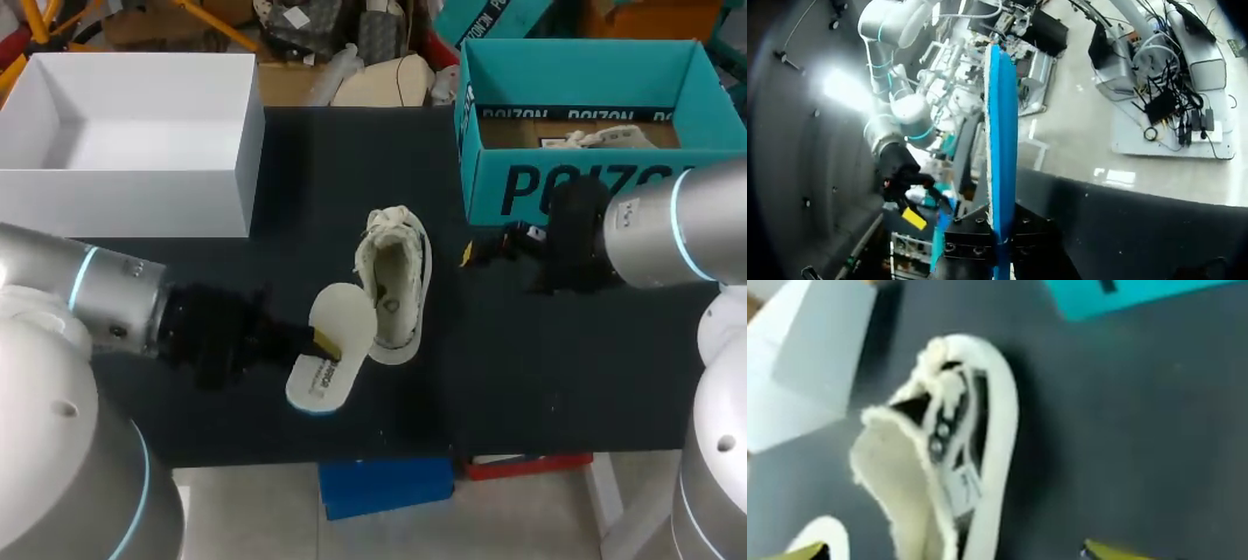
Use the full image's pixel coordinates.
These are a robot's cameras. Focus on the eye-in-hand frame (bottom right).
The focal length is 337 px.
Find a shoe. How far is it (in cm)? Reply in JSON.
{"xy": [933, 461], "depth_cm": 24.4}
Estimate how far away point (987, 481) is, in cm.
28.2
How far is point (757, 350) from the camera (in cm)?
69.5
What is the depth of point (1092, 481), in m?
0.258
